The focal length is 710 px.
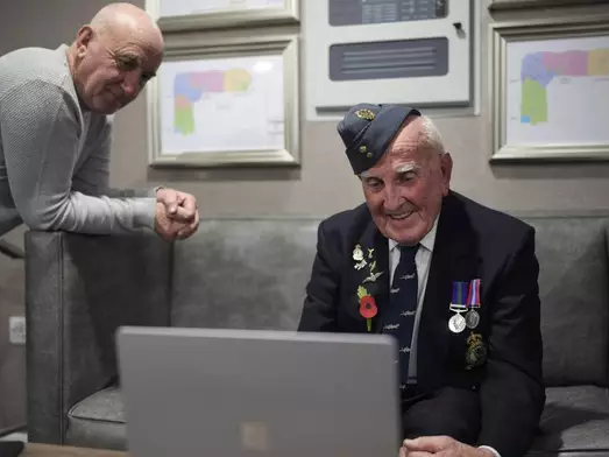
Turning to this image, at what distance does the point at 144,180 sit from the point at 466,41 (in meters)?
1.21

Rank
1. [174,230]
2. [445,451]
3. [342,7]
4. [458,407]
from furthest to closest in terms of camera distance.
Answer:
1. [342,7]
2. [174,230]
3. [458,407]
4. [445,451]

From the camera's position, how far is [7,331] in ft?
8.79

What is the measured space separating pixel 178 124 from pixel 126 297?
717mm

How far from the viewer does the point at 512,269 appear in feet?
4.69

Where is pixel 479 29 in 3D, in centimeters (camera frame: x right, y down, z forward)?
(55, -63, 223)

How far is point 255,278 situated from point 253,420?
137 centimetres

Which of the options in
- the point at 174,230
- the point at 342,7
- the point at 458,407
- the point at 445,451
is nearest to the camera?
the point at 445,451

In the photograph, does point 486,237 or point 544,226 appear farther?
point 544,226

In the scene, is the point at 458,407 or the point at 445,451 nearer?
the point at 445,451

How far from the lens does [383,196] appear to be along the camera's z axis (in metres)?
1.44

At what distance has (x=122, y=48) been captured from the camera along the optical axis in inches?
69.7

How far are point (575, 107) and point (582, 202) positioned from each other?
290mm

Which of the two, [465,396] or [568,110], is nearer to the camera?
[465,396]

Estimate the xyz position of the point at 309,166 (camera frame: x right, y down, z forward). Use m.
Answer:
(0.02, -0.21, 2.39)

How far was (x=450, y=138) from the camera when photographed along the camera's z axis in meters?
2.26

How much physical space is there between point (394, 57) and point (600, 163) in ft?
2.37

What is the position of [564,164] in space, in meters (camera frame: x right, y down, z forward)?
(0.80, -0.20, 2.18)

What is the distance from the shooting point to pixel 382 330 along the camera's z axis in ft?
4.90

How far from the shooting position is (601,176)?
2153 millimetres

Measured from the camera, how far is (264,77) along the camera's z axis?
7.88 feet

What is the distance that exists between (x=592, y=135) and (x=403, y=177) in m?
1.01

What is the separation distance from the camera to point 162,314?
225 centimetres
